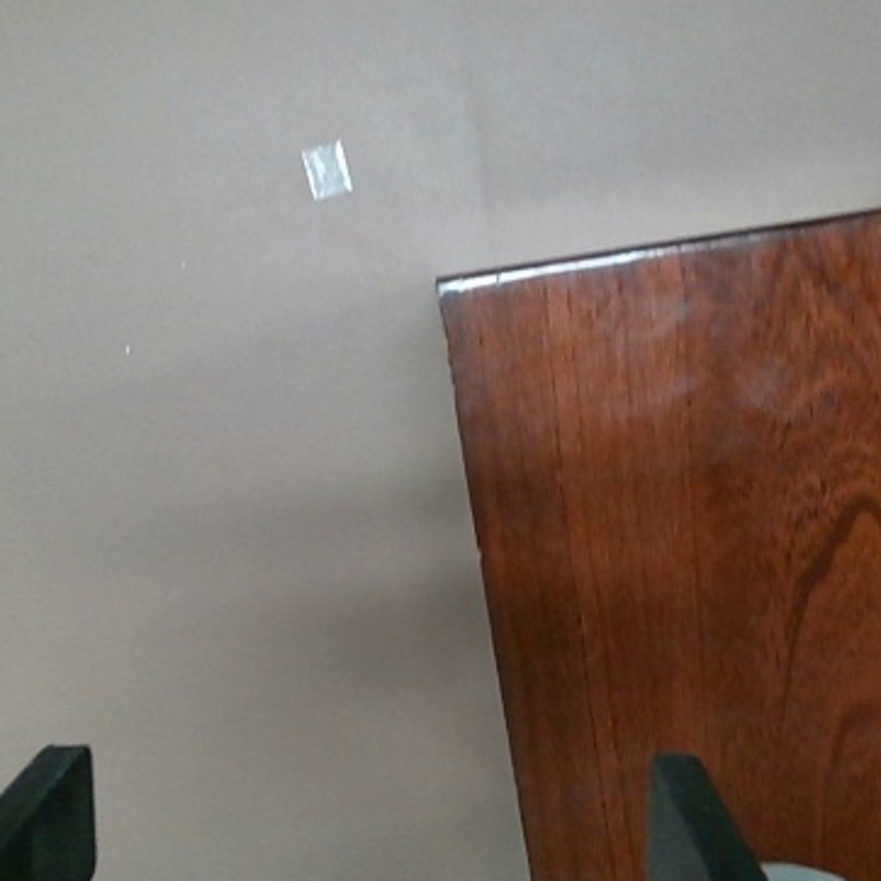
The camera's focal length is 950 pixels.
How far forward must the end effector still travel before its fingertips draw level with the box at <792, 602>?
22.0cm

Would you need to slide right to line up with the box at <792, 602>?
Yes

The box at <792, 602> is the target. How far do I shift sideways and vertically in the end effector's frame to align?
15.7cm to the right; 3.3cm down

